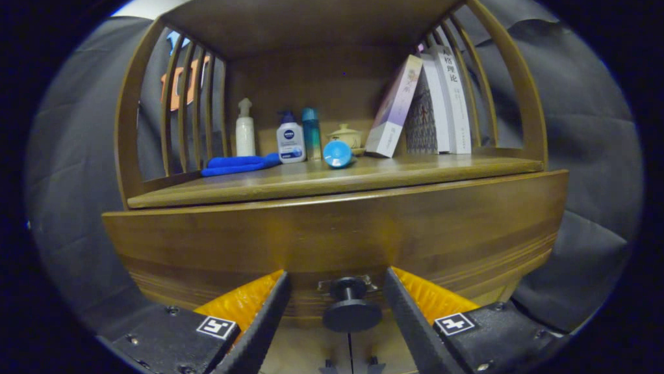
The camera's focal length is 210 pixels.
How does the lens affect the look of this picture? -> It is a fisheye view, with curved lines and dark corners around a round image.
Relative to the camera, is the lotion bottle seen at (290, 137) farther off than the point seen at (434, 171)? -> Yes
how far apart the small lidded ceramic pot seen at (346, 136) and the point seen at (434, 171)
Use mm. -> 295 mm
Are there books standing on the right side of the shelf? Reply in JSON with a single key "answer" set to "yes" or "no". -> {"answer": "yes"}
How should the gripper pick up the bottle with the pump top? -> Grip its body, not the pump
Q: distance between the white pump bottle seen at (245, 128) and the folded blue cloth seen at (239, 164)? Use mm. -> 143 mm
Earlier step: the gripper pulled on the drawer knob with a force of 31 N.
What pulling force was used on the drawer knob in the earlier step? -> 31 N
